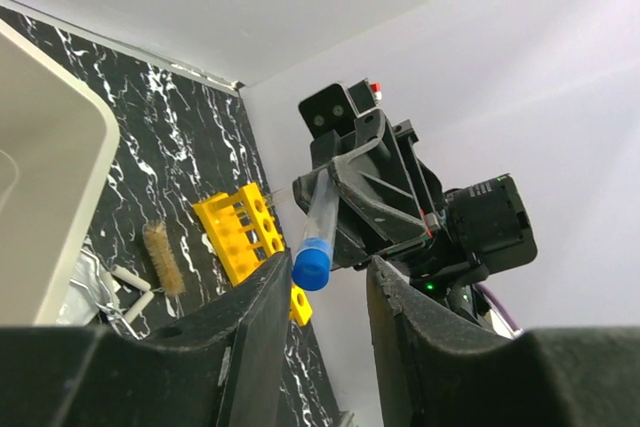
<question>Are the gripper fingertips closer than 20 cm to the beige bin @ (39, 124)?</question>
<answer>no</answer>
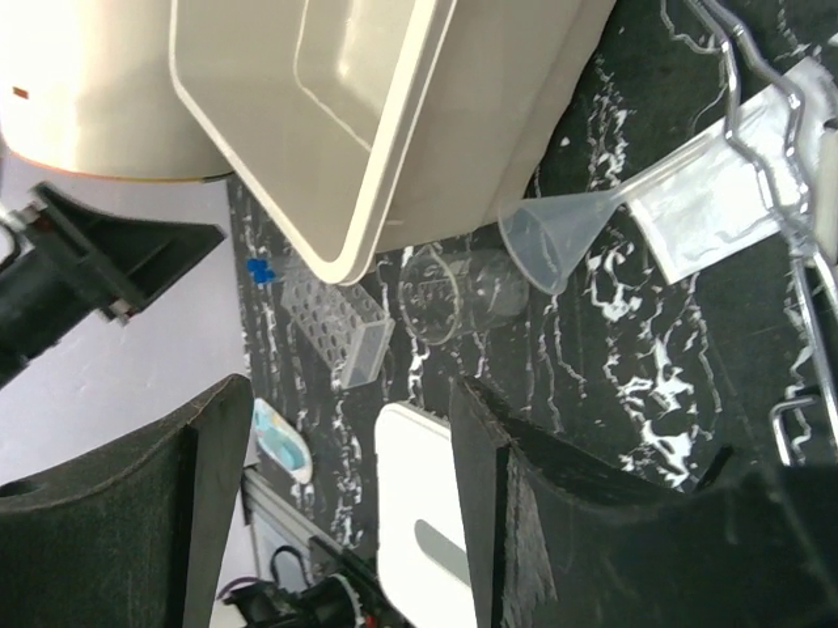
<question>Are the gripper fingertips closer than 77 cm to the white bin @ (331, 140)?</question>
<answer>yes</answer>
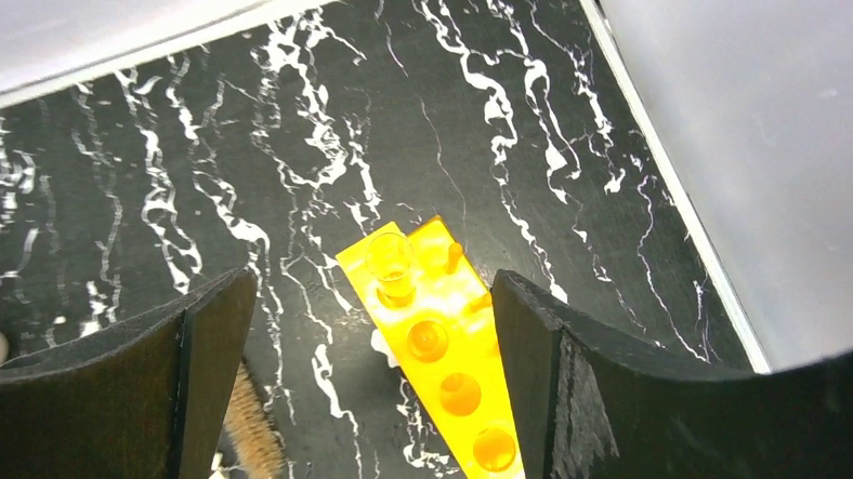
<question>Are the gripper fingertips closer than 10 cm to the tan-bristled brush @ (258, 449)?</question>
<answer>no</answer>
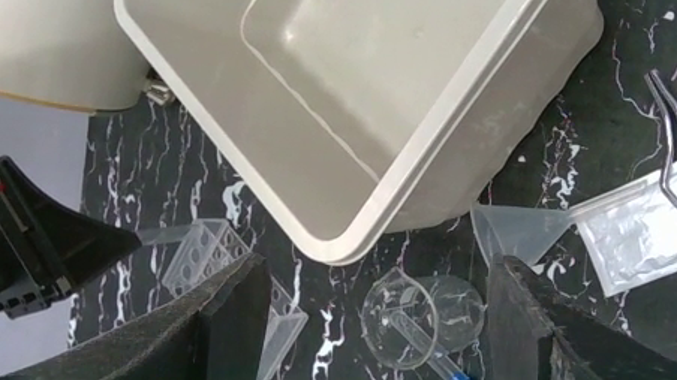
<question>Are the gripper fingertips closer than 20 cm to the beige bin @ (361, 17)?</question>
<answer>no</answer>
